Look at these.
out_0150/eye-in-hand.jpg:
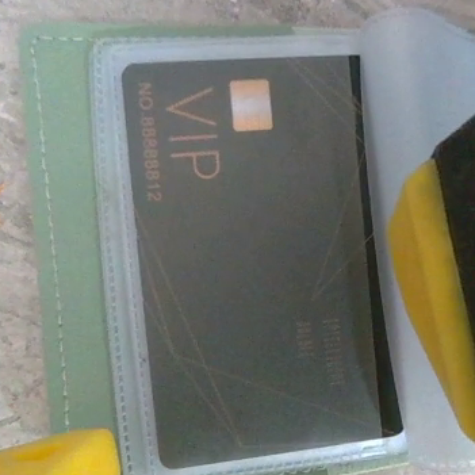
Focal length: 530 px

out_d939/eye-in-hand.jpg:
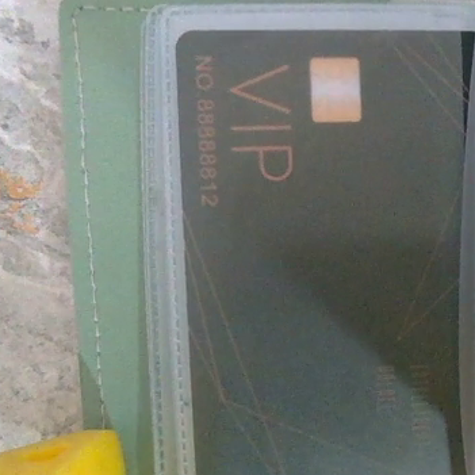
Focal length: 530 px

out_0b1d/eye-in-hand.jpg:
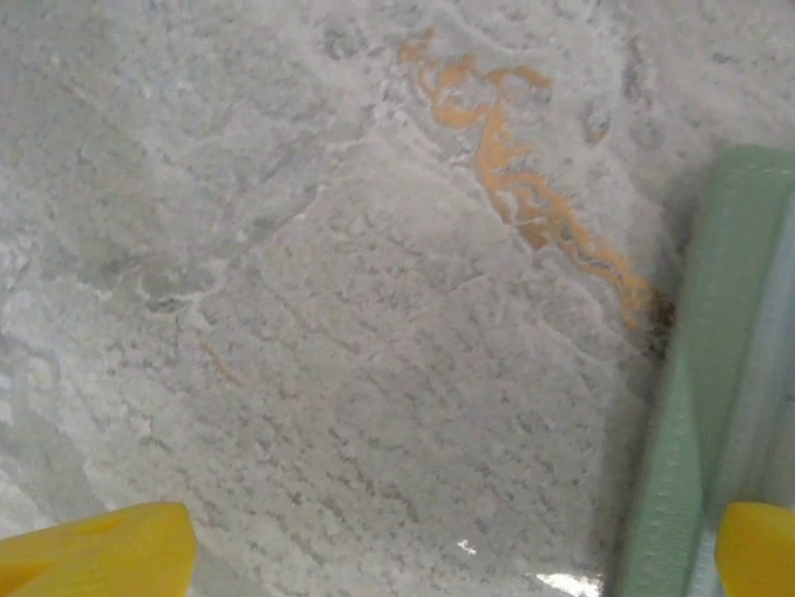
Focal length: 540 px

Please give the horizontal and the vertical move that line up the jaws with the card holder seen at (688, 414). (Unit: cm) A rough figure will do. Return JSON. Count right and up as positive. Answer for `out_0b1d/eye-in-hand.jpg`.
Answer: {"right_cm": 4, "up_cm": 2}
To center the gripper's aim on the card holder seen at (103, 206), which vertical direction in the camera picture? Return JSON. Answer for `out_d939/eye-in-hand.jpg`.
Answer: {"answer": "up"}
